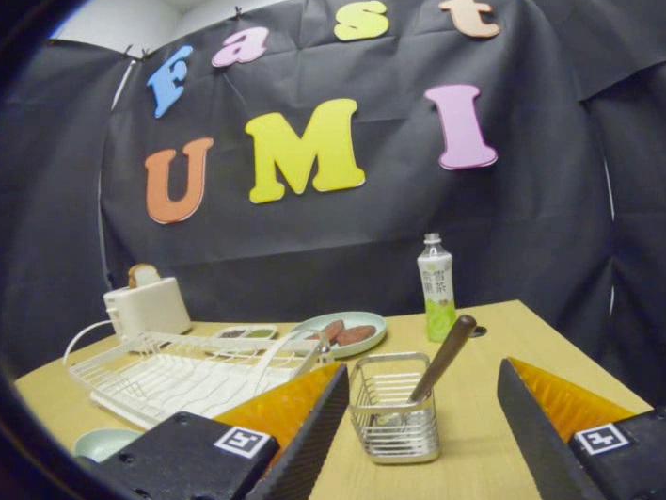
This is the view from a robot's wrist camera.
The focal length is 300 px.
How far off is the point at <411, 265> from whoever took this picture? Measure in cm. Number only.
79.4

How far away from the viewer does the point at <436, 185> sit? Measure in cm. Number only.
76.1

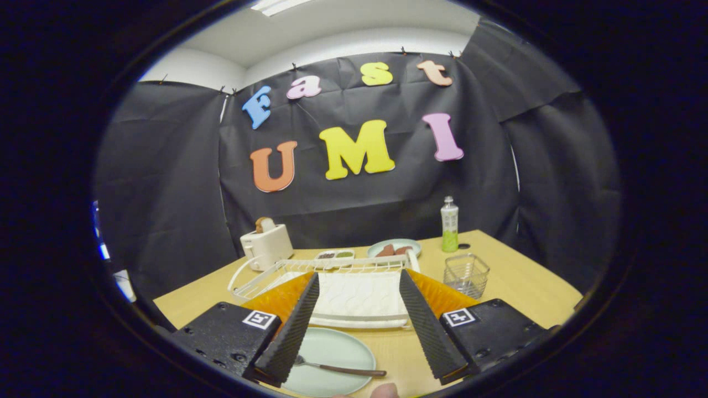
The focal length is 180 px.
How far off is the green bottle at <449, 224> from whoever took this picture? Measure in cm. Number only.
53.0

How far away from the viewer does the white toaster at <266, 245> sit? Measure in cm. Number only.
57.4

